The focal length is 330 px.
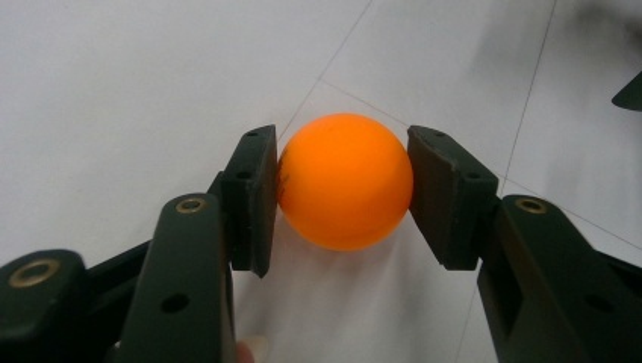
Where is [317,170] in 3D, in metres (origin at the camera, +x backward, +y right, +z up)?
(-0.075, -0.001, 0.003)

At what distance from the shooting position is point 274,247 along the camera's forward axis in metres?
0.115

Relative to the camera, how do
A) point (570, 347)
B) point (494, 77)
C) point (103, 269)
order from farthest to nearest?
point (494, 77), point (103, 269), point (570, 347)

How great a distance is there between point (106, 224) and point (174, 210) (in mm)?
58

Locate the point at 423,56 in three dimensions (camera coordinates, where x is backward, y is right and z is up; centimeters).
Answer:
(-16.2, 5.1, 6.2)

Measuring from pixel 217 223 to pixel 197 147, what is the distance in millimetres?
69

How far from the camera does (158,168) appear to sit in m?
0.118

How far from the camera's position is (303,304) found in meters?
0.109

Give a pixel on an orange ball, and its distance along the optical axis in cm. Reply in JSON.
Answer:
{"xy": [344, 182], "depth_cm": 7.4}

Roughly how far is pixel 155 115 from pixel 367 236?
9.6 cm

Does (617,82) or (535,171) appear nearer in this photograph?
(535,171)

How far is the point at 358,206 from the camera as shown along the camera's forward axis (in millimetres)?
74

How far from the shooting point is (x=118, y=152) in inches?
4.66

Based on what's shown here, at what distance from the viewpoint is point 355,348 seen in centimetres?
10.7

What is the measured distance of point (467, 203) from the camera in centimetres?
7.0

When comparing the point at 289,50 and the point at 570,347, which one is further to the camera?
the point at 289,50

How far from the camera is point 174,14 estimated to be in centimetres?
14.6

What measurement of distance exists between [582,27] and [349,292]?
0.208 metres
